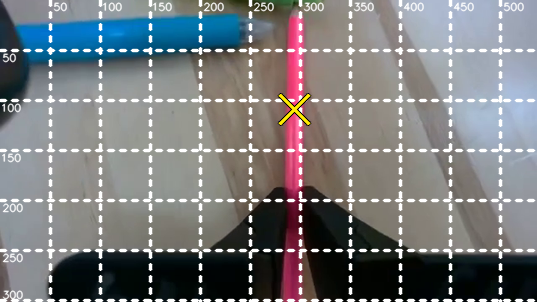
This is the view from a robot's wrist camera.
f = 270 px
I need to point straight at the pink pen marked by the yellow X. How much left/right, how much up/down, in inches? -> Left: 0.0 inches; up: 1.4 inches.
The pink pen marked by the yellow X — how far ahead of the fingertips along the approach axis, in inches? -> 0.4 inches.
